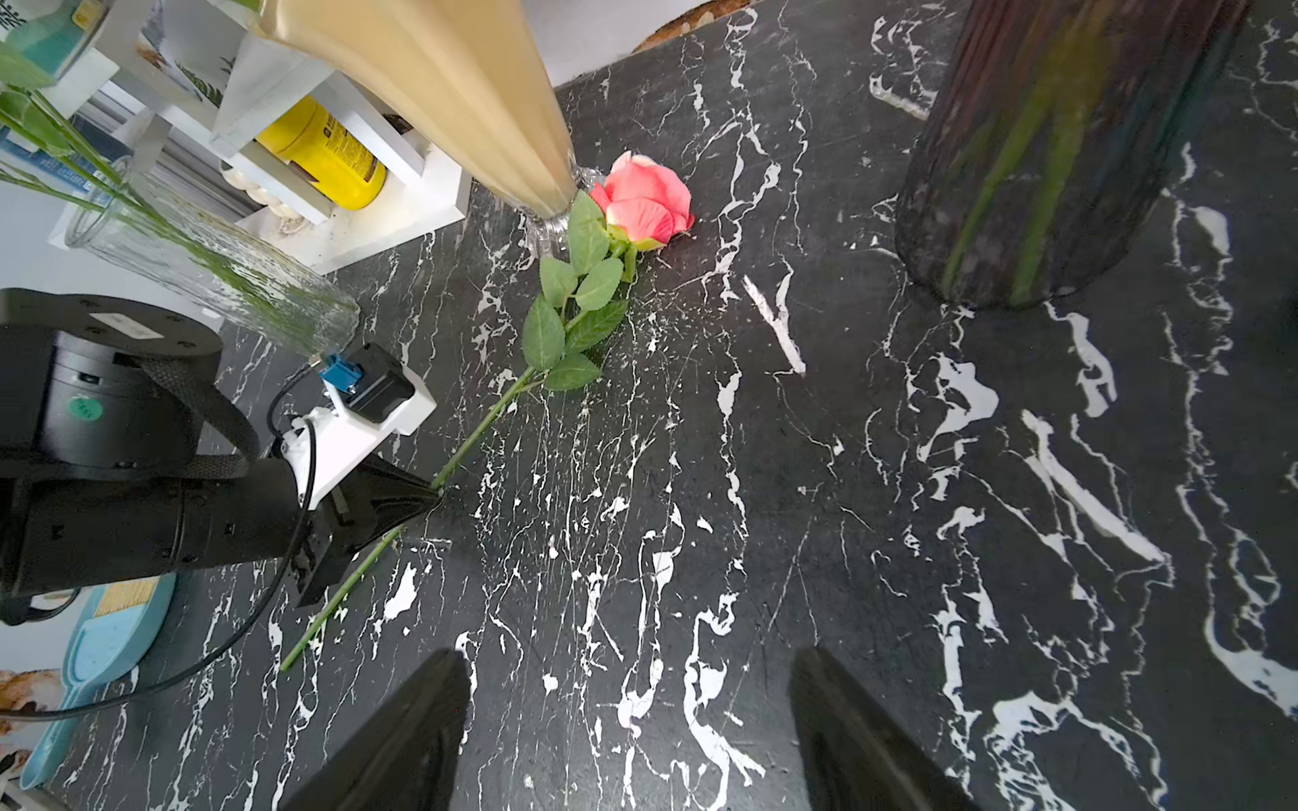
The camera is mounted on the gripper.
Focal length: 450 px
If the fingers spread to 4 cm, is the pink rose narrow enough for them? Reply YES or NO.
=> NO
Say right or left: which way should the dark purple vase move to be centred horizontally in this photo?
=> Left
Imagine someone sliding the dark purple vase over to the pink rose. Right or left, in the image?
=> Left
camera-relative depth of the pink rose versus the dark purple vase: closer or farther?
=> Farther
